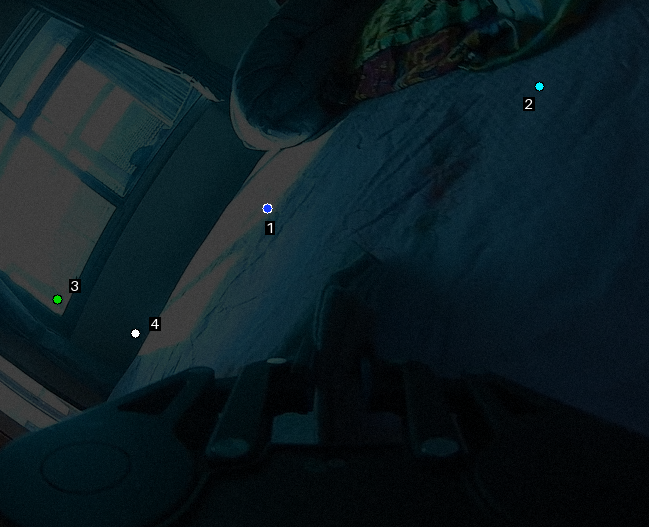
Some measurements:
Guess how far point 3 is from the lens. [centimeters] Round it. 174 cm
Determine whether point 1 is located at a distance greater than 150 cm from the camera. No
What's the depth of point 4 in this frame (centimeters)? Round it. 174 cm
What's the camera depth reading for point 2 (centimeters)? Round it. 21 cm
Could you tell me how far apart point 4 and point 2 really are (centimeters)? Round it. 201 cm
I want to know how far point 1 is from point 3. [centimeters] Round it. 191 cm
